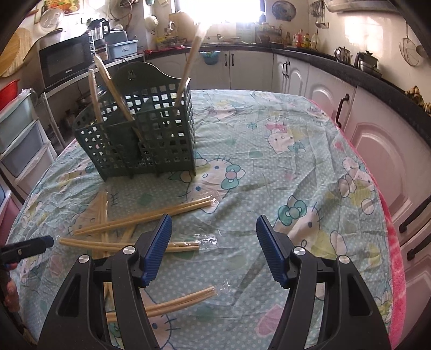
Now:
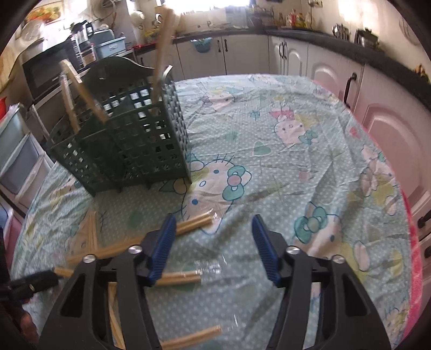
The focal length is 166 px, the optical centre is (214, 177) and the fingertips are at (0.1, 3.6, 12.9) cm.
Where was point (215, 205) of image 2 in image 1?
[215, 192]
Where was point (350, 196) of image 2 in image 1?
[328, 194]
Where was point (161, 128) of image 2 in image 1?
[178, 126]
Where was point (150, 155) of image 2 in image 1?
[165, 147]
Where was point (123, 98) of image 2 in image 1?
[146, 99]
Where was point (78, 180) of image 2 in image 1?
[93, 164]
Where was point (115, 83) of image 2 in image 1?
[140, 85]
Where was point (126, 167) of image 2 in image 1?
[142, 156]
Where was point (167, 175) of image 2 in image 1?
[176, 166]
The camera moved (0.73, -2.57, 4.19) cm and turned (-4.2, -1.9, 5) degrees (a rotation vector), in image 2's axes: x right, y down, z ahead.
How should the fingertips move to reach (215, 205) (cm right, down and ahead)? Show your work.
In image 1: (215, 192)
Lens distortion: small
Without the rotation = (215, 192) rotated by (4.2, 1.9, -5) degrees = (221, 179)
Shift in y = 179 − 205 = -26 px
Pixels from centre = 179 − 177 = 2 px
Depth = (focal length × move down − pixels from centre × move ahead) / shift = (166 × (-2.57) − 2 × 4.19) / (-26) = (-426.62 − 8.38) / (-26) = -435 / (-26) = 16.7 cm
Right of the camera = (x − centre x) × depth / focal length = (215 − 214) × 16.7 / 166 = 0.1 cm
Down from the camera = (y − centre y) × depth / focal length = (205 − 177) × 16.7 / 166 = 2.8 cm
From the fingertips = (right, down, depth) − fingertips = (0.1, 2.8, 16.7) − (0.1, 3.6, 12.9) = (0.0, -0.8, 3.8) cm
Between the fingers? no
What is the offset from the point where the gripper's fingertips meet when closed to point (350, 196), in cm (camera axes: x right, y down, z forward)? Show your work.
In image 1: (328, 194)
Lens distortion: too large to triangulate
Depth ≈ 14.3 cm
Right of the camera ≈ 15.9 cm
Down from the camera ≈ 2.3 cm
From the fingertips = (right, down, depth) − fingertips = (15.9, 2.3, 14.3) − (0.1, 3.6, 12.9) = (15.8, -1.3, 1.4) cm
Between the fingers? no
